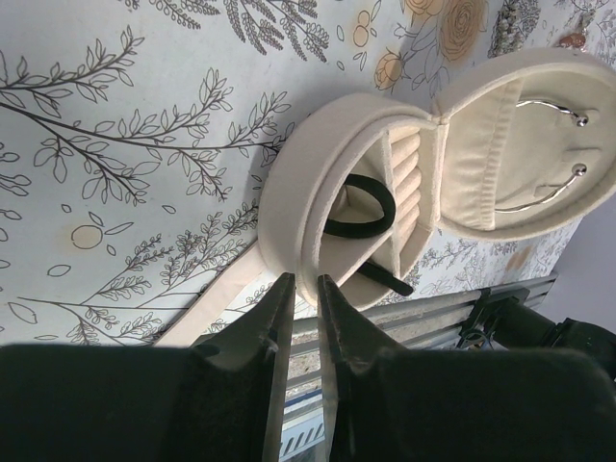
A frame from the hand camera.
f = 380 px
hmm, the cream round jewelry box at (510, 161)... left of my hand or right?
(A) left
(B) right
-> (B) right
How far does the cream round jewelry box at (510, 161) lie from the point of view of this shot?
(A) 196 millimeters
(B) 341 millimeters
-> (A) 196 millimeters
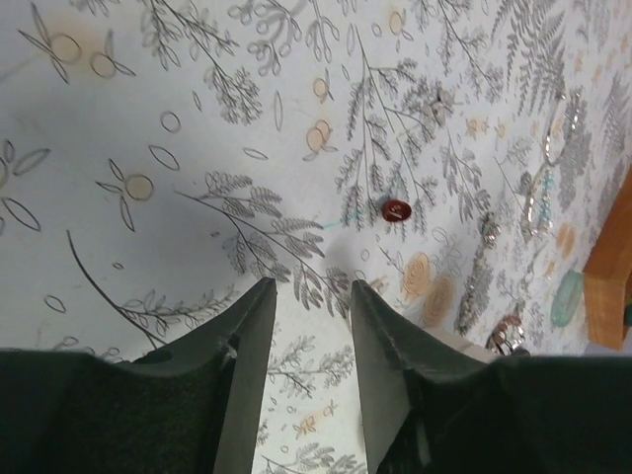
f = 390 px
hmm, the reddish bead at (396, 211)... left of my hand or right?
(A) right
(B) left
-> (A) right
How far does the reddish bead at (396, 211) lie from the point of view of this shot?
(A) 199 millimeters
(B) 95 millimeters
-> (A) 199 millimeters
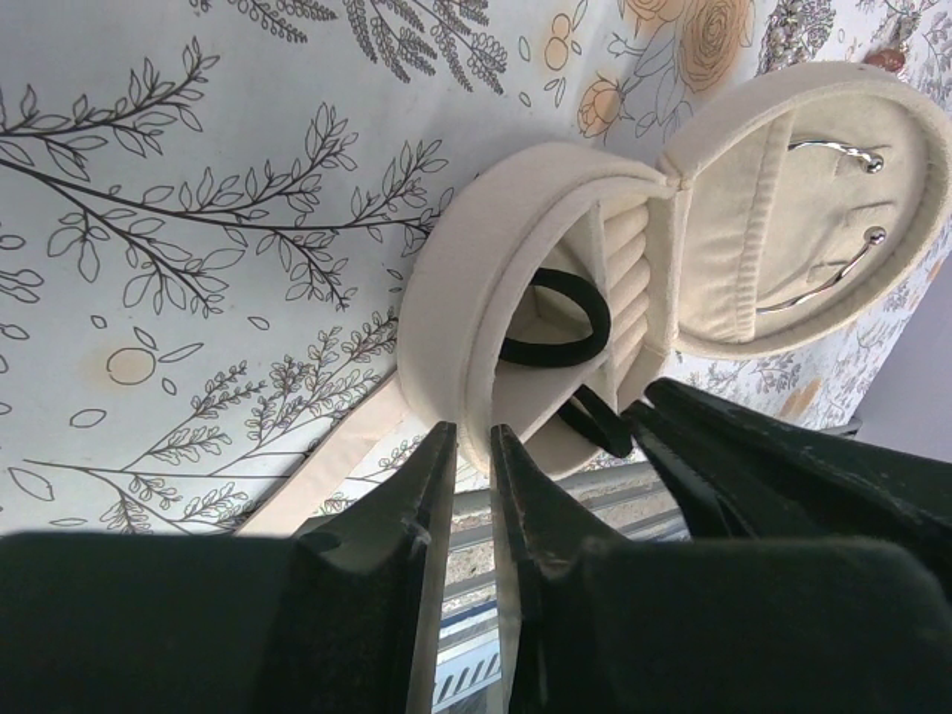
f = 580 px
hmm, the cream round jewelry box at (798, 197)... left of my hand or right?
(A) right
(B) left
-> (A) right
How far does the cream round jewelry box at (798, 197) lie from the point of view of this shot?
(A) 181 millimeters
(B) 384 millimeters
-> (A) 181 millimeters
